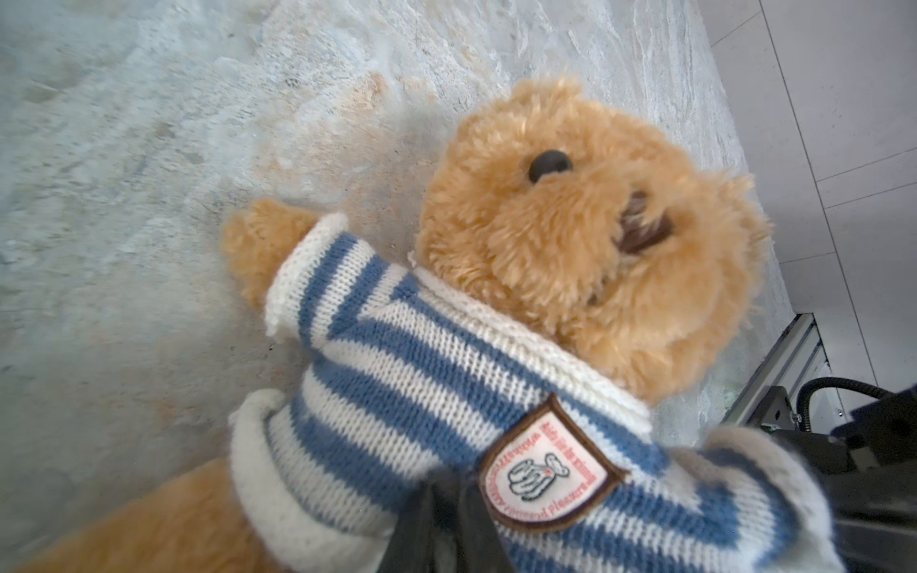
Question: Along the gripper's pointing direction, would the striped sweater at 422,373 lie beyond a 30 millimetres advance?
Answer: no

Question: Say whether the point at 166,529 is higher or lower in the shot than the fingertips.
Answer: lower

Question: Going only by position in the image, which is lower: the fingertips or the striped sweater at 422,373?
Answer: the fingertips

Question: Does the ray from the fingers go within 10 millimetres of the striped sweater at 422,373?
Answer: no

